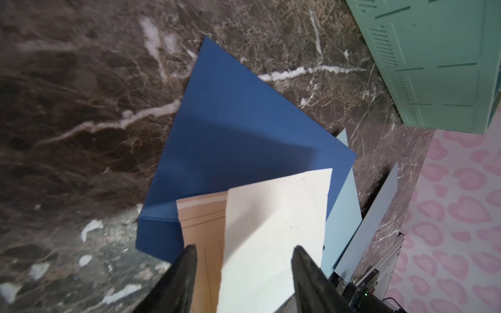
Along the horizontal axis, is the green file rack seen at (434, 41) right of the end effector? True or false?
true
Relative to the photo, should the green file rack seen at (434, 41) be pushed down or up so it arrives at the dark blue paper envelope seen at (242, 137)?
down
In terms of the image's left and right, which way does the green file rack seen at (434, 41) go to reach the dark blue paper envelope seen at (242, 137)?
left
